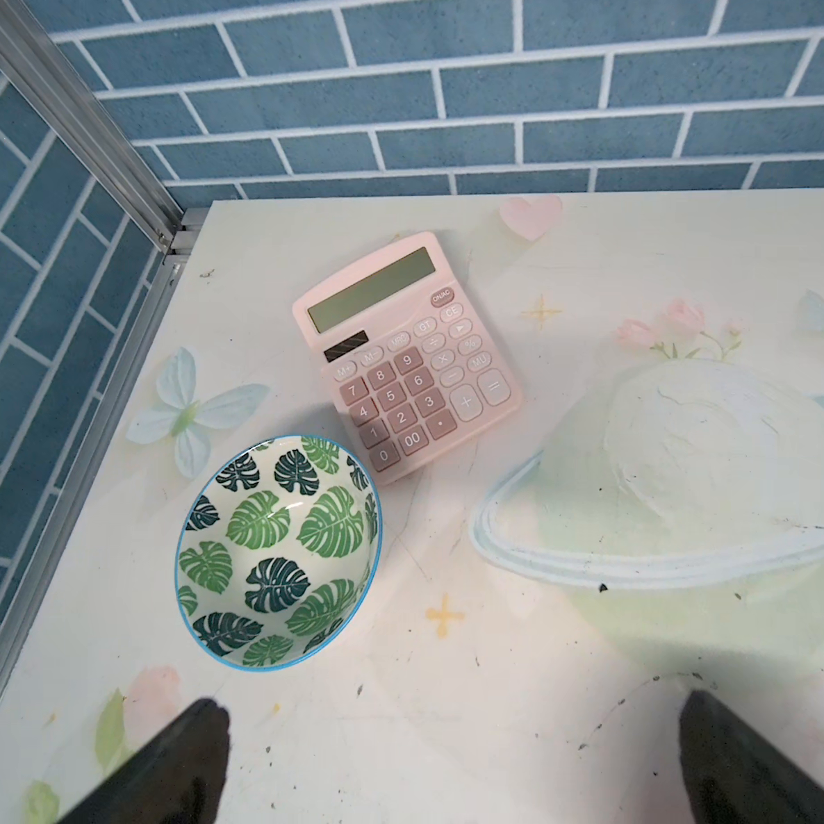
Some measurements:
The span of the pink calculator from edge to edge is 11.5 cm.
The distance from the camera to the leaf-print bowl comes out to 30.9 cm.
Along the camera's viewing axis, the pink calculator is 32.5 cm out.
